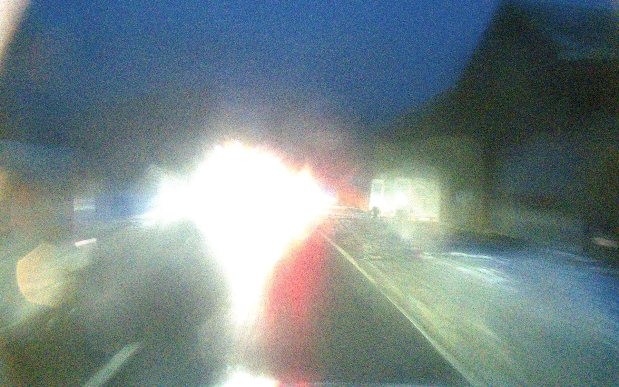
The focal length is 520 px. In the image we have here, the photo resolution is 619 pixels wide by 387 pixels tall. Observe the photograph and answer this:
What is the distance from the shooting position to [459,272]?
30.3 feet

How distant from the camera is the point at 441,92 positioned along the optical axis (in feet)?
84.8

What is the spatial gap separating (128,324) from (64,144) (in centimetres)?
207

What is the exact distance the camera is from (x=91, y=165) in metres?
6.47

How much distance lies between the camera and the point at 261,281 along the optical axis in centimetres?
881

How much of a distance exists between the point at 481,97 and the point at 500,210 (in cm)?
486

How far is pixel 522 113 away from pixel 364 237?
8.05 meters

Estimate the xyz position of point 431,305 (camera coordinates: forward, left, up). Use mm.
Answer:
(6713, -1503, -1420)

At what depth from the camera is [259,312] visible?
21.9 feet

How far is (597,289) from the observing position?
26.0ft

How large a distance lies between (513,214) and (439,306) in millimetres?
16204

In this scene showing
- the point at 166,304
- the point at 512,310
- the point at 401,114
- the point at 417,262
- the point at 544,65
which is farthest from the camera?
the point at 401,114

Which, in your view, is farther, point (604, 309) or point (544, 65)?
point (544, 65)

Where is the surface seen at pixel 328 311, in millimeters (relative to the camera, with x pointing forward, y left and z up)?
(6687, -183, -1481)

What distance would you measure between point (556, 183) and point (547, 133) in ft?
6.41

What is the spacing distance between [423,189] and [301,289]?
1870cm

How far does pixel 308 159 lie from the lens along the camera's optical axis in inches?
2093

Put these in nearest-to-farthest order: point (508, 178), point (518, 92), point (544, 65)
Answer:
point (544, 65)
point (518, 92)
point (508, 178)

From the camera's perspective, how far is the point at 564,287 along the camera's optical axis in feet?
26.5

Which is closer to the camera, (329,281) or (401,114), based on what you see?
(329,281)

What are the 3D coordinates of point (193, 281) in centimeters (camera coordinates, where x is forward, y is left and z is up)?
(881, 204, -147)

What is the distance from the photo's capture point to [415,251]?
1330 centimetres

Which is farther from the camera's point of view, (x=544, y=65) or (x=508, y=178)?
(x=508, y=178)
